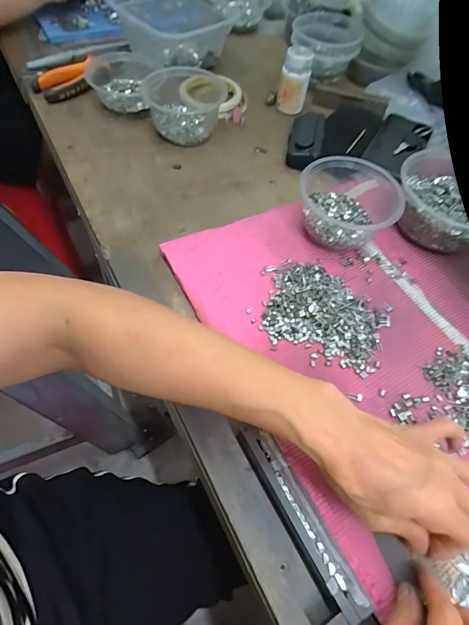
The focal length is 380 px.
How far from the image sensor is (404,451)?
9.98 inches

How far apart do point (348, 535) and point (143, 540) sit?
0.324m

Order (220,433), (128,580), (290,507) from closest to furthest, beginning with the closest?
(290,507) → (220,433) → (128,580)

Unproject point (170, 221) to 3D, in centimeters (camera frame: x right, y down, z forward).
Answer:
(-7.8, -11.1, 46.8)

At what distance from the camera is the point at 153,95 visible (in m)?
0.566

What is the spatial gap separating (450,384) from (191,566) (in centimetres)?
41.0

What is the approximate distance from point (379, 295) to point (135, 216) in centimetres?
30.2

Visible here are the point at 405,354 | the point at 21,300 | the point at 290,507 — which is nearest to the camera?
the point at 21,300

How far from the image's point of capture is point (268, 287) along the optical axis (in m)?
0.419

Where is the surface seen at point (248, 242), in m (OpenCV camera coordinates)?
(0.017, -0.083, 0.450)

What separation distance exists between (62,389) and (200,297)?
0.455 m

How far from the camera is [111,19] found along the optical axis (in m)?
0.680

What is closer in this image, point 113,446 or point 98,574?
point 98,574

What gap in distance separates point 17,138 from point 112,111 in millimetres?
370

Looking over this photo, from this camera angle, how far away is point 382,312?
410 millimetres

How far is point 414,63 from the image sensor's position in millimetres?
658

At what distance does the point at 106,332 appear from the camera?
26.0 centimetres

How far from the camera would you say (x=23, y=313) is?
0.243 metres

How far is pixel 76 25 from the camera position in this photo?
2.202 ft

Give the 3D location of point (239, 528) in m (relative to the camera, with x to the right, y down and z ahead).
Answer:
(0.004, 0.172, 0.304)

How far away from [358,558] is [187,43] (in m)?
0.744

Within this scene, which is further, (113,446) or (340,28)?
(113,446)

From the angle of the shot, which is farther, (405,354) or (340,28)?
(340,28)
